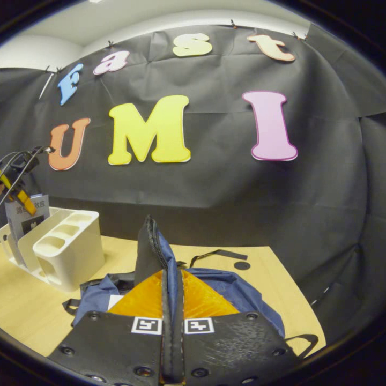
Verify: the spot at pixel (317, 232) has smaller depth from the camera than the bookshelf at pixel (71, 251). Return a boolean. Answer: False
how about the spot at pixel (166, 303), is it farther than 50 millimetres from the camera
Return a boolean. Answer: True
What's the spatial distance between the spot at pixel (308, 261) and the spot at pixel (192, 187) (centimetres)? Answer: It comes to 59.0 centimetres.
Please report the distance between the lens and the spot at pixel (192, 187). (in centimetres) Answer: I'd say 61.6 centimetres.
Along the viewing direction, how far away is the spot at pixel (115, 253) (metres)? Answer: Approximately 0.577 metres.
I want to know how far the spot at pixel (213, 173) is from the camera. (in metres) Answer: Around 0.593 metres.
